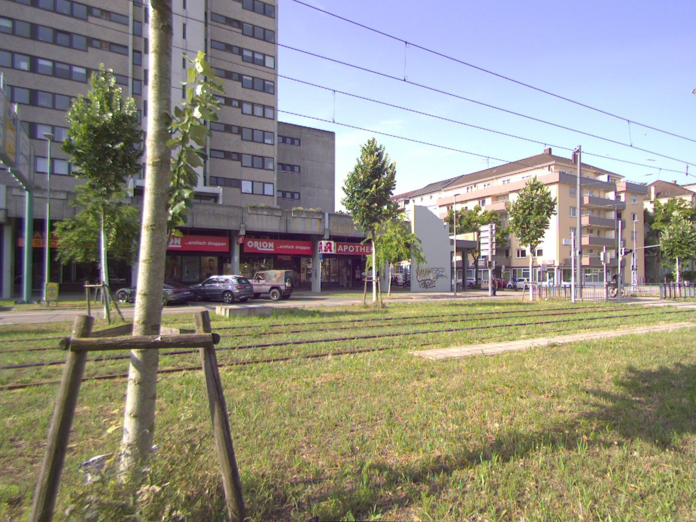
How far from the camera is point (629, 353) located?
7.02 meters

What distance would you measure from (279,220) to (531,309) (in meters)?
22.7

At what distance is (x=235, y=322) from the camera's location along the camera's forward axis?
1163cm

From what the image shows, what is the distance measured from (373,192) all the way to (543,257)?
49557 mm

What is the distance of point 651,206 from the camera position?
70309 millimetres

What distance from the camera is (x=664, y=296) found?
24.1 meters

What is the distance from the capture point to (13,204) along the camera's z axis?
2652cm

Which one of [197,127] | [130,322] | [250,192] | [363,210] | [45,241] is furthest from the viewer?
[250,192]

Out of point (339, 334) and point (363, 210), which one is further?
point (363, 210)

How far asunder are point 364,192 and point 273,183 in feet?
107

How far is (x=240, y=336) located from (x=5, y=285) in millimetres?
26187

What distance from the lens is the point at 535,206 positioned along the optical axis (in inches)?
877

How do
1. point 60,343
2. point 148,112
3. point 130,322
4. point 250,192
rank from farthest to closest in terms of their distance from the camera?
point 250,192 > point 130,322 > point 60,343 > point 148,112

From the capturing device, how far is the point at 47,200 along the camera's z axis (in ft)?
89.7

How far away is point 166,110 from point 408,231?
32.1 meters

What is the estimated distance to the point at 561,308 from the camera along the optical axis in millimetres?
16822

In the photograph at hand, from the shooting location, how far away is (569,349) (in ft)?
24.3

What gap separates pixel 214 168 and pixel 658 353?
43901mm

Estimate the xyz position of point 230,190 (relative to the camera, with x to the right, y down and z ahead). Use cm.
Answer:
(-1240, -718, 4592)

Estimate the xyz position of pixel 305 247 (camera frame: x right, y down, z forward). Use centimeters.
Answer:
(-371, -115, 3750)

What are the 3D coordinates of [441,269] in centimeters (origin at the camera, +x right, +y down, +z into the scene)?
(963, 79, 4364)

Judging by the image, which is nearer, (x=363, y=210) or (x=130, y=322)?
(x=130, y=322)

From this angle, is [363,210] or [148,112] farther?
[363,210]
